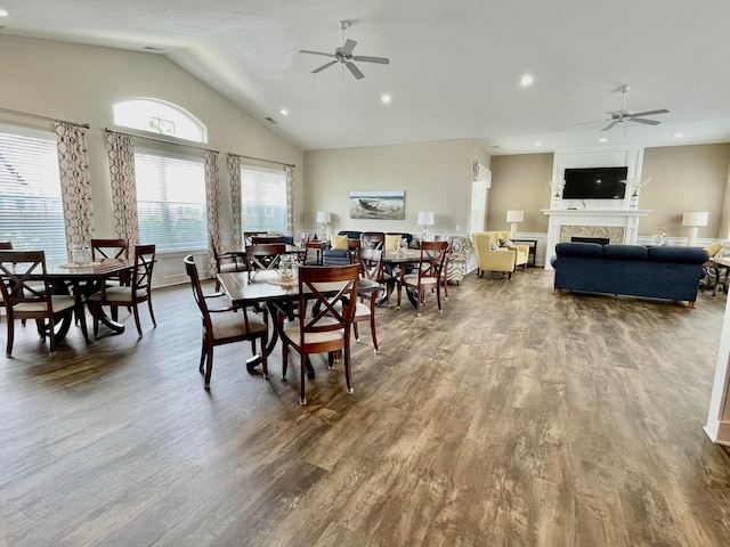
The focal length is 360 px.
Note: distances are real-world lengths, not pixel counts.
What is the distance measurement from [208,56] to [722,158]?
11172 millimetres

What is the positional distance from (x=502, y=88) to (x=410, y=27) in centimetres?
202

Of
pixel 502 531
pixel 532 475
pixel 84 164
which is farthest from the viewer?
pixel 84 164

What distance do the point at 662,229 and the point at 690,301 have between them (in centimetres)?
443

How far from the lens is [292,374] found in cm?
313

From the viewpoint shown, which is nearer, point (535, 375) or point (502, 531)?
point (502, 531)

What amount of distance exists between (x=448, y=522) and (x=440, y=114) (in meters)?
7.01

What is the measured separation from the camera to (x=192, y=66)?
6480 mm

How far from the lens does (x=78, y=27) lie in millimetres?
4551

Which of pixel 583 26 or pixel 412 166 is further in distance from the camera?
pixel 412 166

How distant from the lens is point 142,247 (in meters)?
4.10

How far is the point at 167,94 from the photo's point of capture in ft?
20.9

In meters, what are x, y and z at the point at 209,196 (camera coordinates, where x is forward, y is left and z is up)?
(7.24, 3.09, 1.53)

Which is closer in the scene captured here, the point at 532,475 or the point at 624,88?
the point at 532,475

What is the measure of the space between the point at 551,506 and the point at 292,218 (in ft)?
28.2

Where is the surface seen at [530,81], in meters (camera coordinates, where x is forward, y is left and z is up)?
(5.67, -2.58, 2.99)

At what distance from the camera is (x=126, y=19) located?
4.37 meters

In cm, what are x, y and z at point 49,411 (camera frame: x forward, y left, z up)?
(248, 214, -94)

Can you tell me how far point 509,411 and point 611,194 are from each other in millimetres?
8782

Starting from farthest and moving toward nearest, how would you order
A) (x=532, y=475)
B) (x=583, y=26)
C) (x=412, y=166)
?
(x=412, y=166), (x=583, y=26), (x=532, y=475)

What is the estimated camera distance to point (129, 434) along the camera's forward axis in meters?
2.24

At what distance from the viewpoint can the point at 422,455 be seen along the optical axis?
2090 mm

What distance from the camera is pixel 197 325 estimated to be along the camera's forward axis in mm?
4422
